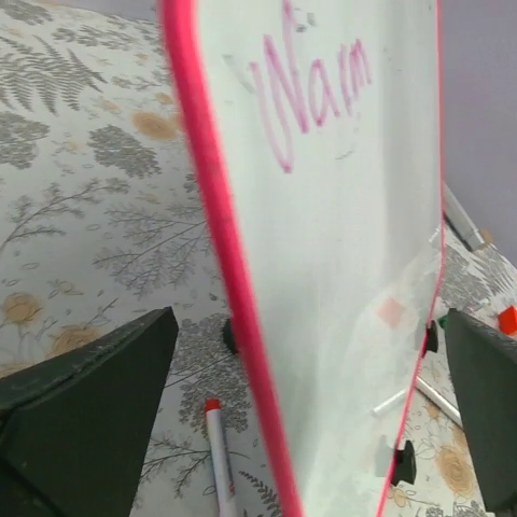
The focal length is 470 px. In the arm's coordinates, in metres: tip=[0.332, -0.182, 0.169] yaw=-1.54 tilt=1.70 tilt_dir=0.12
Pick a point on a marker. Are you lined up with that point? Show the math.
Marker: at (224, 479)
Spot straight below the gripper: (298, 330)
Error right in the picture ≈ 0.044 m (measured parallel to the ground, though from here the point appears left of the landing spot)
Error up in the picture ≈ 0.016 m (measured parallel to the ground, though from here the point appears below the landing spot)
Picture right, in the arm's axes = (cos(yaw), sin(yaw)) = (cos(-1.54), sin(-1.54)) = (0.031, -1.000)
Picture up, in the arm's axes = (-sin(yaw), cos(yaw)) = (1.000, 0.031)
Move = error right × picture right + error up × picture up = 0.044 × (0.031, -1.000) + 0.016 × (1.000, 0.031) = (0.017, -0.044) m
Goal = tip + move = (0.332, -0.182) + (0.017, -0.044) = (0.349, -0.226) m
Length of the move = √(0.017² + (-0.044)²) = 0.047 m
Lined up (within 0.02 m)? 0.047 ≥ 0.02, so no
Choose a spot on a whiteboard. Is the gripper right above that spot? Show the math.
Whiteboard: at (306, 75)
Spot straight below the gripper: (298, 330)
Error right in the picture ≈ -0.032 m
Error up in the picture ≈ 0.053 m
Picture right, in the arm's axes = (cos(yaw), sin(yaw)) = (cos(-1.54), sin(-1.54)) = (0.031, -1.000)
Picture up, in the arm's axes = (-sin(yaw), cos(yaw)) = (1.000, 0.031)
Move = error right × picture right + error up × picture up = -0.032 × (0.031, -1.000) + 0.053 × (1.000, 0.031) = (0.052, 0.034) m
Goal = tip + move = (0.332, -0.182) + (0.052, 0.034) = (0.384, -0.148) m
Length of the move = √(0.052² + 0.034²) = 0.062 m
Lined up (within 0.02 m)? 0.062 ≥ 0.02, so no
